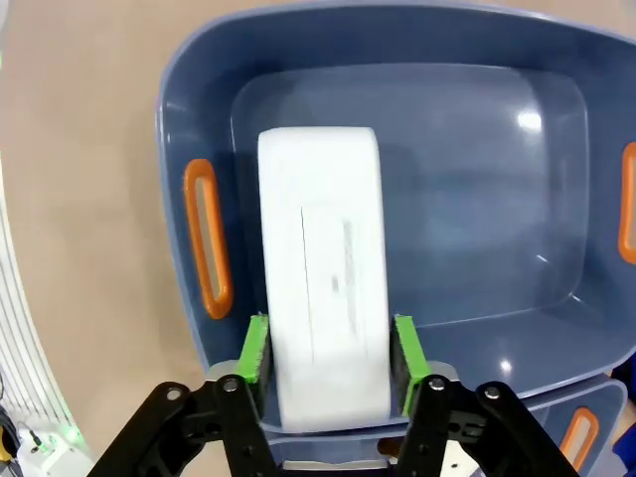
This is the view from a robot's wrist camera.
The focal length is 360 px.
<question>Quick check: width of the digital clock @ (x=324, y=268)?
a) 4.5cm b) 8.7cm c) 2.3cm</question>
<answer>a</answer>
